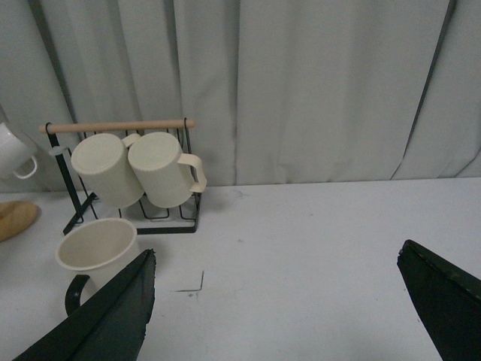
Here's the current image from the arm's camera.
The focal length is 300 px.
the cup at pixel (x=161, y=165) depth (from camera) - 41.2 centimeters.
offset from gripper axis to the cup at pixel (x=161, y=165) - 11.8 centimeters to the left; 11.5 centimeters down.
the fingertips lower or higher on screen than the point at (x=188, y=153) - Lower.
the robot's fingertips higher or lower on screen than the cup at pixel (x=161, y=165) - Lower.
